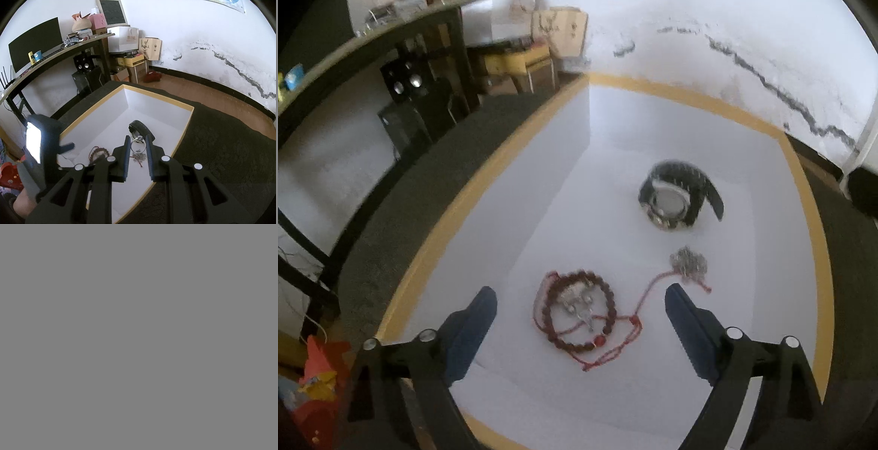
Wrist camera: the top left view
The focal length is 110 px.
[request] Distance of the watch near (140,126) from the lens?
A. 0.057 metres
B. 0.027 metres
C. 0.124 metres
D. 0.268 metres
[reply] D
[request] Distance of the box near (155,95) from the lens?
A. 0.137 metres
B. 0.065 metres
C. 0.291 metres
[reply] C
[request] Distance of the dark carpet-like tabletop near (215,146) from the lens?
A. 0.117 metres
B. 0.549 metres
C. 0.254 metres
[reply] C
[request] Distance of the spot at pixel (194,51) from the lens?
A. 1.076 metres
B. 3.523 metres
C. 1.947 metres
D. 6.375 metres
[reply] A
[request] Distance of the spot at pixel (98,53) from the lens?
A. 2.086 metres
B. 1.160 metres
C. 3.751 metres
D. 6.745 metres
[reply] B
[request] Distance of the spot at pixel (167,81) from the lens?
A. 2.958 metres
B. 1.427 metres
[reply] B
